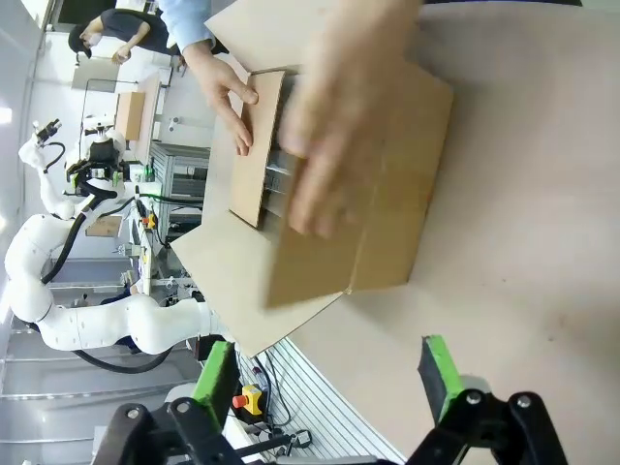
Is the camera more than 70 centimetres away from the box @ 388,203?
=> no
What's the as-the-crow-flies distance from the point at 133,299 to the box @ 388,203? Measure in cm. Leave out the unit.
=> 74.8
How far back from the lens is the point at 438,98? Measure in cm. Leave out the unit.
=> 34.5
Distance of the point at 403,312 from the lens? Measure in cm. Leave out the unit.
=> 43.0
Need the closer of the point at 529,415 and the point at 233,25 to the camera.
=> point at 529,415
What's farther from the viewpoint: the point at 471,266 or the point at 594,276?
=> point at 471,266
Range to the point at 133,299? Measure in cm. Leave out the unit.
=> 82.4
